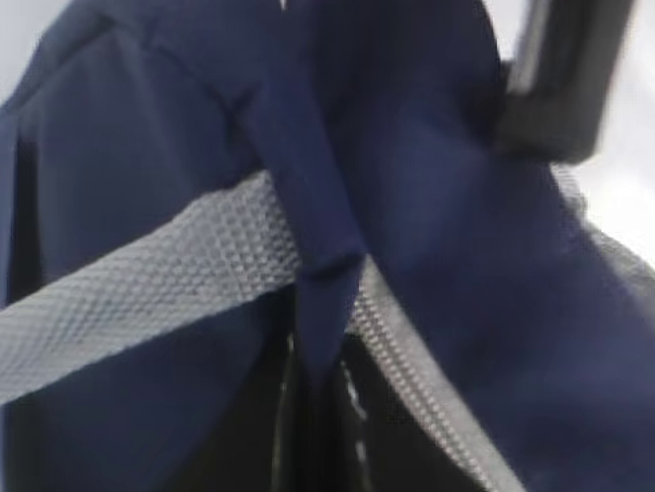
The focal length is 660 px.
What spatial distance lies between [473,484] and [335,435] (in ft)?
0.075

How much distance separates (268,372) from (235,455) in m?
0.021

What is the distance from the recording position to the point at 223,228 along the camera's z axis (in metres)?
0.105

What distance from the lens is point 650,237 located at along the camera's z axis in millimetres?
431

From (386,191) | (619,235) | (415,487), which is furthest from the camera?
(619,235)

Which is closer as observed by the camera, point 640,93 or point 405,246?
point 405,246

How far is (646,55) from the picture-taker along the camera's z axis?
453 millimetres

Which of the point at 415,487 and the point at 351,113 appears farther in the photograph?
the point at 351,113

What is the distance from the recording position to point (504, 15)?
0.366m

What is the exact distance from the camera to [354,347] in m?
0.111

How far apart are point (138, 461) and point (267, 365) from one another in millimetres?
59

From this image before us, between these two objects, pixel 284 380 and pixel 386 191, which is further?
pixel 386 191

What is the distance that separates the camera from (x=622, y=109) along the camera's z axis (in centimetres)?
43.7

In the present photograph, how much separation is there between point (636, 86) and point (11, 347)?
17.24 inches

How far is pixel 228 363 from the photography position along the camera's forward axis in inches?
5.11

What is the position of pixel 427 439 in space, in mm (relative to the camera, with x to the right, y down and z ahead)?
(12, 24, 85)

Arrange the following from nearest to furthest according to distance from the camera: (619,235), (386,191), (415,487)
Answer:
1. (415,487)
2. (386,191)
3. (619,235)

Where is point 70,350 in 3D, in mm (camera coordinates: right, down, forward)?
(-46, 18, 117)

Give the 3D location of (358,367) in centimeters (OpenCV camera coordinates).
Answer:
(0.5, 1.8, 10.2)

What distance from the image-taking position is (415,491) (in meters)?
0.073

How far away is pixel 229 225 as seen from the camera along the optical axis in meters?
0.105

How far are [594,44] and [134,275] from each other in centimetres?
12.4

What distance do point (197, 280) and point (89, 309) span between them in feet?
0.075
